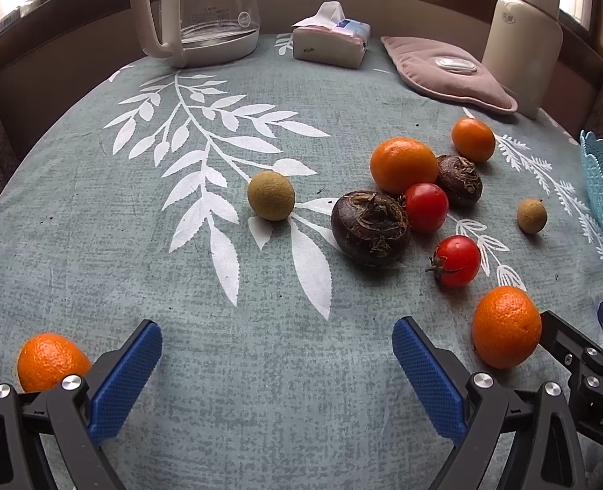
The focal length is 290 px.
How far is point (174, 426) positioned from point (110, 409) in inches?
1.52

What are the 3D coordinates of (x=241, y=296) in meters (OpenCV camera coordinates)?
(-0.028, 0.024, 0.133)

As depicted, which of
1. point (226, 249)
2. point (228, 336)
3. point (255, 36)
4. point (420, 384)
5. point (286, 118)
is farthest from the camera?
point (255, 36)

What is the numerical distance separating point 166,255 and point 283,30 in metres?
0.530

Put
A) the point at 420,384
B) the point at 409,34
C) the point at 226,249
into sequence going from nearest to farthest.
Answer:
the point at 420,384, the point at 226,249, the point at 409,34

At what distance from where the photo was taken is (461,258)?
0.127 metres

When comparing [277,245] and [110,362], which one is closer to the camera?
[110,362]

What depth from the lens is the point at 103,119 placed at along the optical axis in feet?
0.721

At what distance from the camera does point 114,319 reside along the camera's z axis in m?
0.115

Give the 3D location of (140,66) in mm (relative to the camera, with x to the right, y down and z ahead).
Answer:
(-232, -265, 315)

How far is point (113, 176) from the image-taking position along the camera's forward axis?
0.175 meters

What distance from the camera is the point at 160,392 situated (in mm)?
98

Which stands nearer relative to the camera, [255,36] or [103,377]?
[103,377]

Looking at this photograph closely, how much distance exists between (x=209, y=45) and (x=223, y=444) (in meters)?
0.421

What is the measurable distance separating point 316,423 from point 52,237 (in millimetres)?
193

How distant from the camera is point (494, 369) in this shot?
11.0 cm

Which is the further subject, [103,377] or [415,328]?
[415,328]

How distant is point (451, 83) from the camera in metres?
0.269

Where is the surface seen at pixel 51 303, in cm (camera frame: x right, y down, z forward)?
(-13.9, 3.4, 11.3)

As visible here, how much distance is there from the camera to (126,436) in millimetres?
83

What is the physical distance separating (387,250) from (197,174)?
13.1 cm

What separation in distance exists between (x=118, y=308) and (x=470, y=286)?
0.613ft

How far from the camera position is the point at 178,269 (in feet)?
0.455
